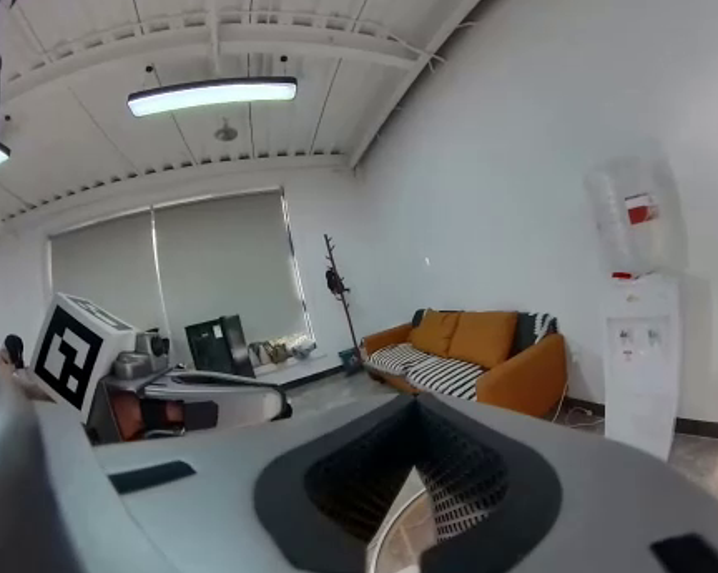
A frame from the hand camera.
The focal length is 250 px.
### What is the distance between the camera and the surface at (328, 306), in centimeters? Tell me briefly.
Seen from the camera, the surface at (328, 306) lies at a depth of 330.8 cm.

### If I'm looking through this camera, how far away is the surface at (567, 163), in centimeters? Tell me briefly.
From where the picture was taken, the surface at (567, 163) is about 89.4 cm away.

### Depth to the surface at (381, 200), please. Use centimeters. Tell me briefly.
The surface at (381, 200) appears at a camera distance of 289.1 cm.

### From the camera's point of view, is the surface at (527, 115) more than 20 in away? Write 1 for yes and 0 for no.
1

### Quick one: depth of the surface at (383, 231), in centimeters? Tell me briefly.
From where the picture was taken, the surface at (383, 231) is about 300.9 cm away.

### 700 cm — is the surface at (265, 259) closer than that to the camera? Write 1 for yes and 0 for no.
1

